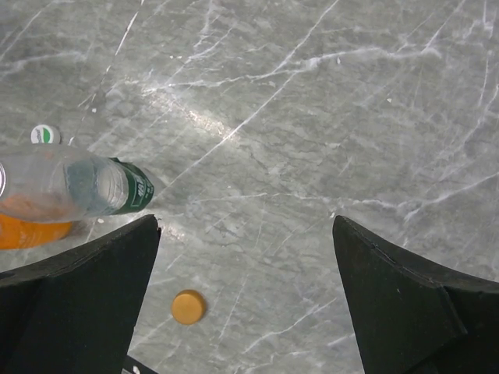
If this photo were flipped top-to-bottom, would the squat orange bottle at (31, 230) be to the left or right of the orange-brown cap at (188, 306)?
left
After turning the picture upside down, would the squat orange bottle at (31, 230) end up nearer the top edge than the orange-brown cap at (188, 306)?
no
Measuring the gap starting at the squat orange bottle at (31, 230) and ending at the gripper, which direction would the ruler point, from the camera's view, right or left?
right
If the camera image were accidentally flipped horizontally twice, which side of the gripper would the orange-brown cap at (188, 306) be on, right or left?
left
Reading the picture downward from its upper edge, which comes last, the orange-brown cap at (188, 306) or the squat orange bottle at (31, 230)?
the orange-brown cap
